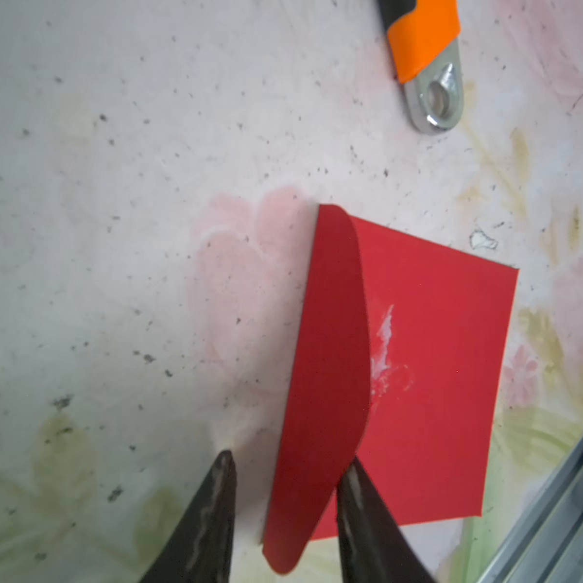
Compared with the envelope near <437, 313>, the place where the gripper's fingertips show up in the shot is lower.
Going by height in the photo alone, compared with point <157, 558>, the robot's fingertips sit higher.
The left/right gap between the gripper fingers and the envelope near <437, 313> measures 6 centimeters right.
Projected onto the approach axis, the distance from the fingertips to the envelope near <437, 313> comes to 5 centimeters.
